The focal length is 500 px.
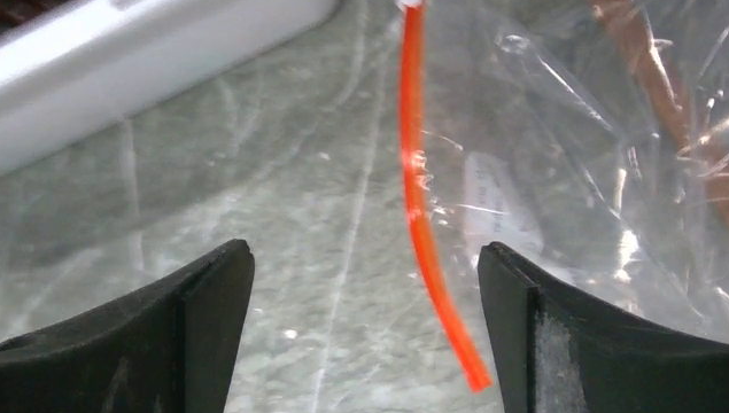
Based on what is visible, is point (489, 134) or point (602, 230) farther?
point (489, 134)

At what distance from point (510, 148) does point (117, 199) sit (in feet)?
1.011

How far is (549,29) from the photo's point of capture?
344 millimetres

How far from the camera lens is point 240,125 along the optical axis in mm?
389

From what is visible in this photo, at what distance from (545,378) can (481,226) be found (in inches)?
9.95

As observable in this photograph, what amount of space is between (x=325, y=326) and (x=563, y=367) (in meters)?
0.287

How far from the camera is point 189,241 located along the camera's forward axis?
15.26 inches

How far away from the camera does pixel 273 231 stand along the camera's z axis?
14.71 inches

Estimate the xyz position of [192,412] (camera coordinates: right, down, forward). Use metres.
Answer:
(-0.036, 0.044, 0.108)

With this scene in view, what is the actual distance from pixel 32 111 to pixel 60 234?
121 mm

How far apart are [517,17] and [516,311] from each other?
0.977 feet

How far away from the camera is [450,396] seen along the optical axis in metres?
0.333

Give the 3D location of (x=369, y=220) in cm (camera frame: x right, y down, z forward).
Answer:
(0.4, 1.0, 35.8)

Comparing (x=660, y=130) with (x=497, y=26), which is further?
(x=497, y=26)

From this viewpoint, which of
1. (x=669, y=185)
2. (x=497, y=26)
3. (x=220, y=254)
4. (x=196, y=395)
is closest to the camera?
(x=196, y=395)

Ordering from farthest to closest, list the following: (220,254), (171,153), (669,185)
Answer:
(171,153)
(669,185)
(220,254)

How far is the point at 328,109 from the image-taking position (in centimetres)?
37.5

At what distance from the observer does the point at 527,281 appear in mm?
107

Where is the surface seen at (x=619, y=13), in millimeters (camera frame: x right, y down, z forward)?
(168, -127, 316)

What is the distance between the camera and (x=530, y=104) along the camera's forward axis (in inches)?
13.46

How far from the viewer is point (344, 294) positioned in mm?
357

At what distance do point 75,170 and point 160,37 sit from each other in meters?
0.179

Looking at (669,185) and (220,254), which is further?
(669,185)
